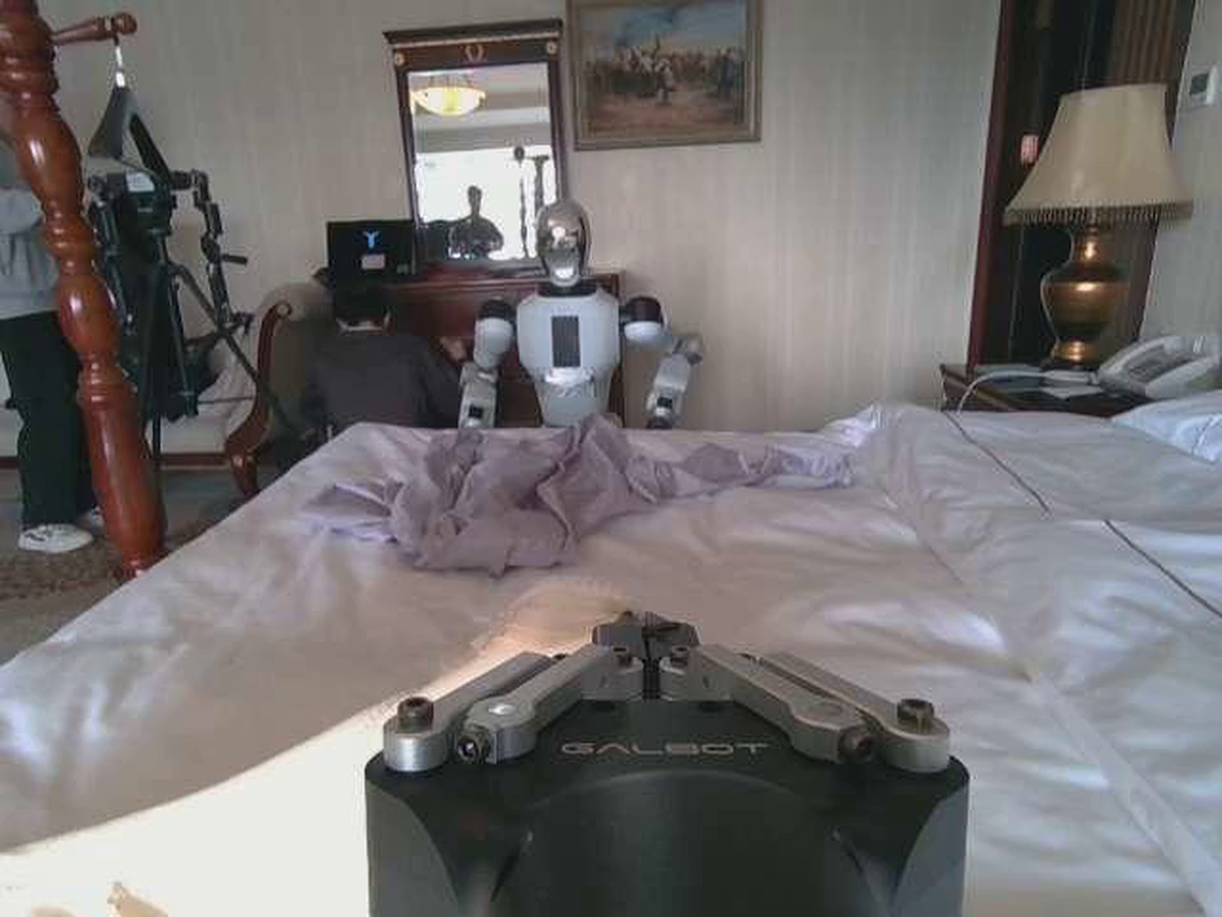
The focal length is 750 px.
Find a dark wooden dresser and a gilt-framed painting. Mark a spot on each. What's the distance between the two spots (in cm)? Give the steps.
Dark wooden dresser: pixel (440, 304), depth: about 301.6 cm
Gilt-framed painting: pixel (663, 71), depth: about 314.6 cm
Offset in the image plane: about 136.8 cm
Depth offset = 314.6 - 301.6 = 13.0 cm
Total distance = sqrt(offset in the image plane^2 + depth offset^2) = sqrt(136.8^2 + 13.0^2) = 137.4 cm
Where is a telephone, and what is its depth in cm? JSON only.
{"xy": [1177, 363], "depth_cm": 177.3}
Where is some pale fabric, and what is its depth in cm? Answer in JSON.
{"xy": [226, 663], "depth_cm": 73.3}
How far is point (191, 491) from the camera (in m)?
3.287
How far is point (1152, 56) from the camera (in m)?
2.095
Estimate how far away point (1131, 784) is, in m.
0.519
